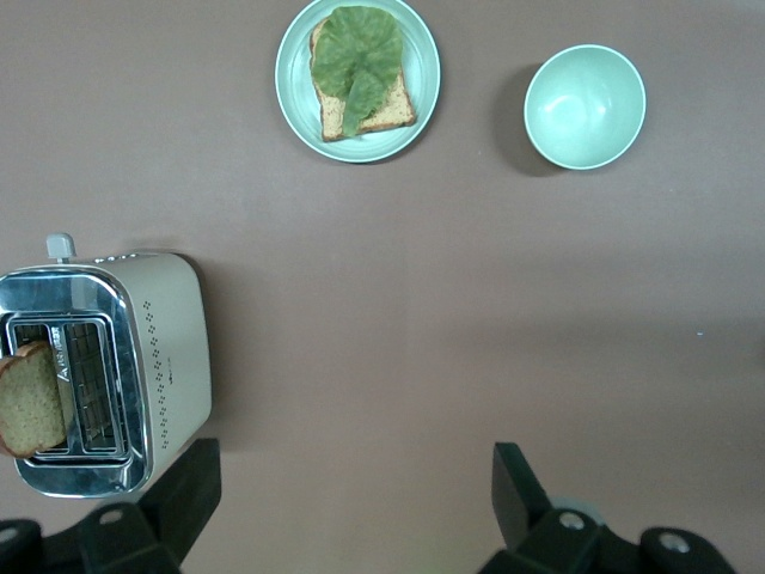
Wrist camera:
With respect to the gripper, is the toaster at pixel (121, 317) located on the left or on the right? Return JSON.
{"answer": "left"}
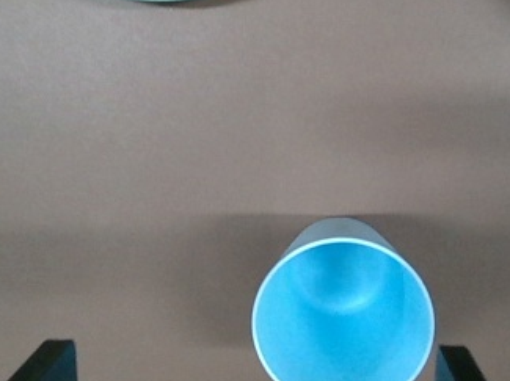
With respect to the gripper, is the cup at pixel (344, 309) located on the left or on the right? Return JSON.
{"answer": "right"}
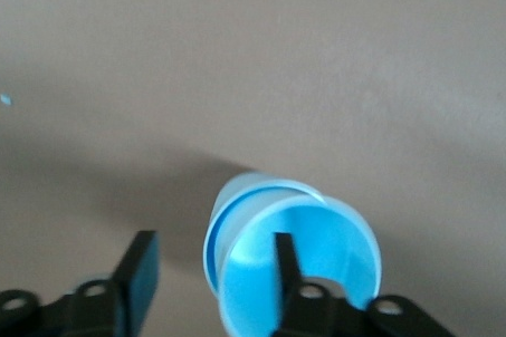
With respect to the gripper, is the cup at pixel (258, 205) located on the left or on the right? Return JSON.
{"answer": "right"}
